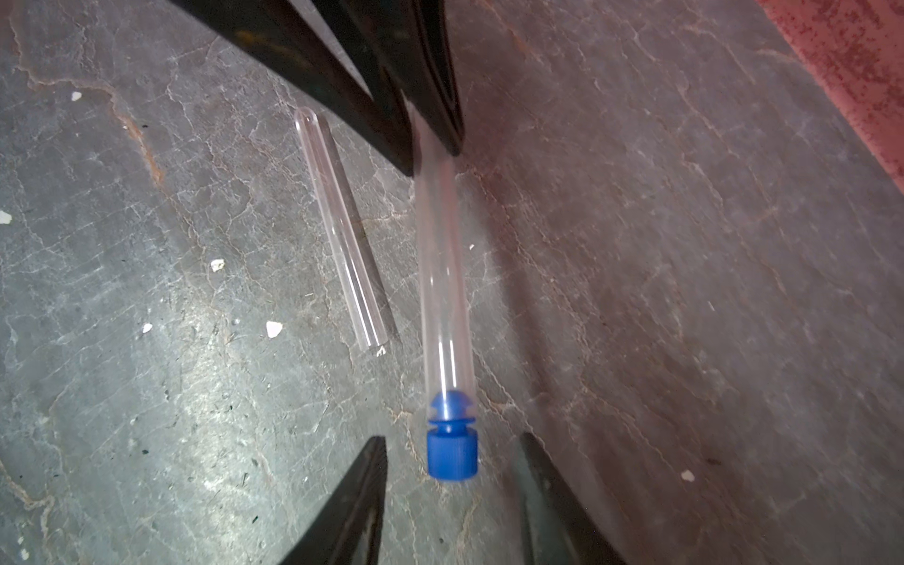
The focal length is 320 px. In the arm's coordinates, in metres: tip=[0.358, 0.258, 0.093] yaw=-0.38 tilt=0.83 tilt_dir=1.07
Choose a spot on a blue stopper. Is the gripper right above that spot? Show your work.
Blue stopper: at (450, 453)
Where the gripper would land: (449, 459)
Offset right in the image ≈ -0.001 m
Offset up in the image ≈ 0.003 m
Image right, in the arm's axes = (cos(yaw), sin(yaw)) = (cos(-0.38), sin(-0.38)) = (0.929, -0.371)
Image up, in the arm's axes = (-sin(yaw), cos(yaw)) = (0.371, 0.929)
Move = offset right × image right + offset up × image up = -0.001 × (0.929, -0.371) + 0.003 × (0.371, 0.929) = (0.000, 0.003) m
Target = tip + move = (0.358, 0.258) + (0.000, 0.003) = (0.358, 0.261) m
Length of the move = √(0.000² + 0.003²) = 0.003 m
Lined up (within 0.02 m)? 0.003 < 0.02, so yes
